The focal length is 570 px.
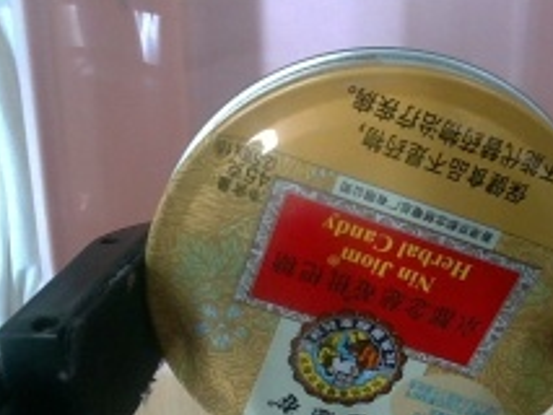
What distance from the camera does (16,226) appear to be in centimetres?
25.7

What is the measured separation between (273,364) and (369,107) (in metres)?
0.040

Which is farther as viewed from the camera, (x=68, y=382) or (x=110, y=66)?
(x=110, y=66)

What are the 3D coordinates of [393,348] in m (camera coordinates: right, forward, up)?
(0.017, 0.081, -0.021)

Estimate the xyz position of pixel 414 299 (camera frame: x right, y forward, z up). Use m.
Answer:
(0.020, 0.078, -0.013)

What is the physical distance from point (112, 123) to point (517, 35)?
17.3 centimetres

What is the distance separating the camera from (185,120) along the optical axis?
9.68 inches

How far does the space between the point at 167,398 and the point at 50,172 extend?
12.2 centimetres

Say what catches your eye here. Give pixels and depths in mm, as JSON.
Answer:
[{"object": "round gold candy tin", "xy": [380, 263], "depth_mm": 77}]

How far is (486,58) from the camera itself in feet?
0.757

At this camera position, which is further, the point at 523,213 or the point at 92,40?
the point at 92,40

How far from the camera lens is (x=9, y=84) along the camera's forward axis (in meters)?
0.241

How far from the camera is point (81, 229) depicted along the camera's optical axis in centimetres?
25.7

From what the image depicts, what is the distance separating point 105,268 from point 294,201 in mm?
29

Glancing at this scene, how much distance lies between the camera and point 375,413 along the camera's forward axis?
0.085 metres

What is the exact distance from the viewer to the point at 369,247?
0.076 m

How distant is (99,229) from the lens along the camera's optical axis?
10.14 inches
